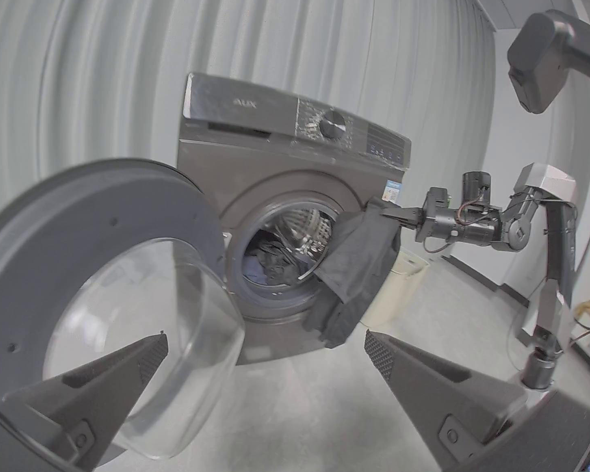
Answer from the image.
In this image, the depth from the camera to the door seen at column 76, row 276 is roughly 10.4cm.
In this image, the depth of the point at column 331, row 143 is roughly 42.7cm.
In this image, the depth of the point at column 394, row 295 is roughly 99.2cm.
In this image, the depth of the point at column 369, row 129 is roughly 46.5cm.
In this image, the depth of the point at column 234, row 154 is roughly 36.5cm.
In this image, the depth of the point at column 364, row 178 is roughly 51.7cm.
